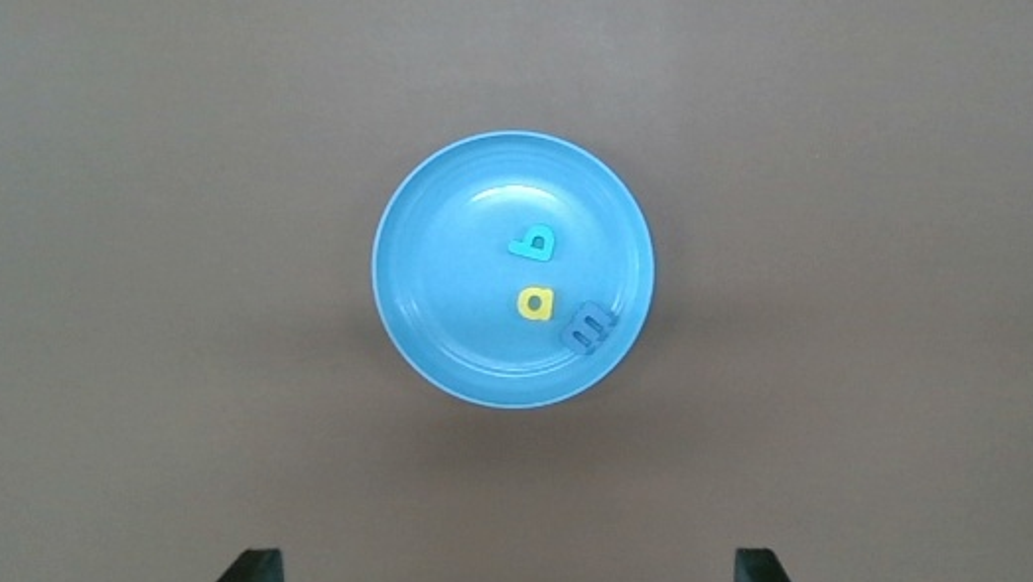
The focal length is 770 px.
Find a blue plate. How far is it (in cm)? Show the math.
Location: (511, 269)
Endpoints: (373, 270), (653, 270)
Size in pixels = 653 - 373 = 280 px
True size ≈ 19.7 cm
Distance from the camera = focal length × true size / size in pixels = 770 × 19.7 / 280 = 54.2 cm
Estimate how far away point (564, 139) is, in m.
0.547
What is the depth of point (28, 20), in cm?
52.7
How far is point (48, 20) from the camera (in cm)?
52.8
